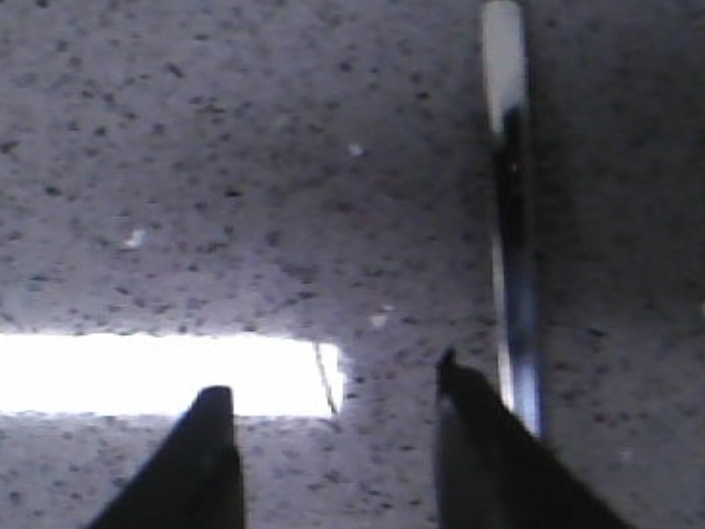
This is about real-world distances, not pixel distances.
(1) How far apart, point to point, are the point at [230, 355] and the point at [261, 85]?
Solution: 6.2 centimetres
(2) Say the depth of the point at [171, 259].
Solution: 21.3 centimetres
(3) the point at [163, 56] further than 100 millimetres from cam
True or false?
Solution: true
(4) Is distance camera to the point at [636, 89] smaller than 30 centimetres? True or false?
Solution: true
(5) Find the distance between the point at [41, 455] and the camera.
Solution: 22.1 centimetres
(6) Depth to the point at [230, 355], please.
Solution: 21.6 centimetres
